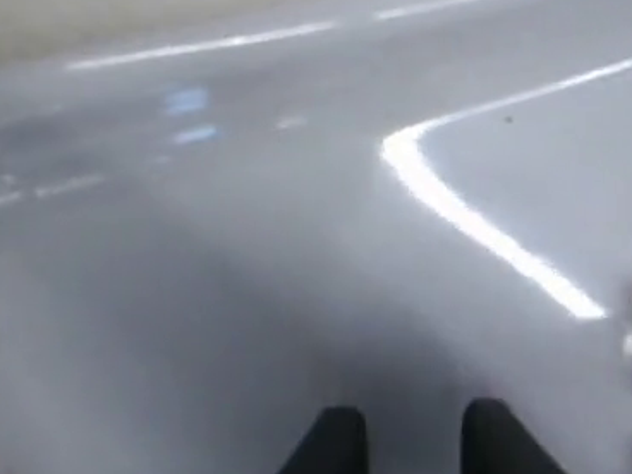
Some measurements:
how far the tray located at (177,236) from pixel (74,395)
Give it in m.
Roughly 0.027 m

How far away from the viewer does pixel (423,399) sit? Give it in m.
Roughly 0.127 m

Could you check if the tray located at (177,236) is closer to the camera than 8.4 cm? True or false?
False

